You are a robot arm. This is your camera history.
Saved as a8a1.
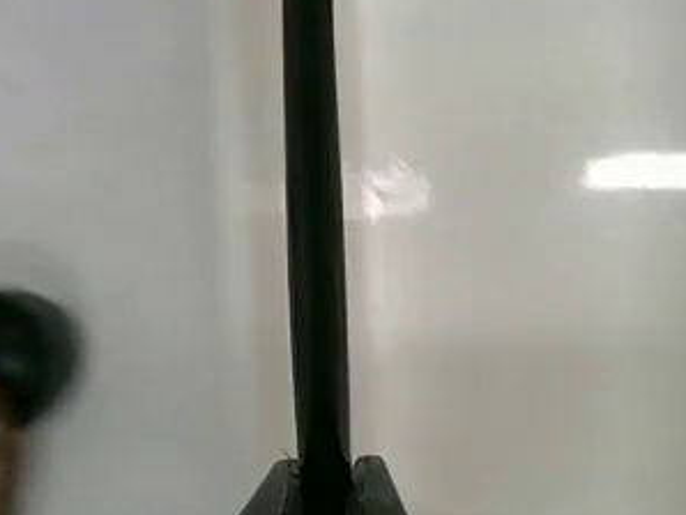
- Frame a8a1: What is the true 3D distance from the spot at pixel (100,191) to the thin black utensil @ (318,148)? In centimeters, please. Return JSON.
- {"result_cm": 19.8}
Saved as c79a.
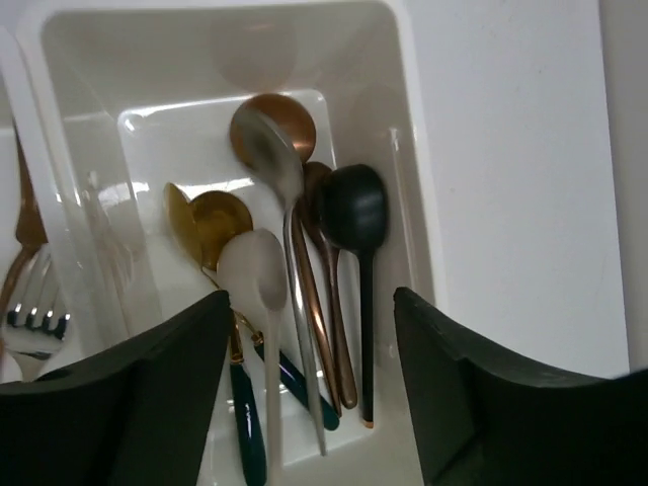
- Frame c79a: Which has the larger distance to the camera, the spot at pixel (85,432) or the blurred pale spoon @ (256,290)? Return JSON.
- {"result": "blurred pale spoon @ (256,290)"}
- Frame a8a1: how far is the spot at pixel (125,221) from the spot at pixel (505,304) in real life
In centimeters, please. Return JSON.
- {"result_cm": 13.0}
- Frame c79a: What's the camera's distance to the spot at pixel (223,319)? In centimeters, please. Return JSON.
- {"result_cm": 13.8}
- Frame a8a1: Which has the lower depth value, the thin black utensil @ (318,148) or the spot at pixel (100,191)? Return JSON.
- {"result": "thin black utensil @ (318,148)"}
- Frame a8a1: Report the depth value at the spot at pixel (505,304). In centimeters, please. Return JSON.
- {"result_cm": 27.4}
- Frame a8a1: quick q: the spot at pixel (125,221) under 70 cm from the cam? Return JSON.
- {"result": true}
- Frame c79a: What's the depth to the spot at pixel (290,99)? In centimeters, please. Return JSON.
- {"result_cm": 23.4}
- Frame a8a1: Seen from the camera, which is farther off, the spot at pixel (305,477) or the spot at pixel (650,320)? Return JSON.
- {"result": "spot at pixel (650,320)"}
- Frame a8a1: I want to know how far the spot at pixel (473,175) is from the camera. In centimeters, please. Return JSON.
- {"result_cm": 27.8}
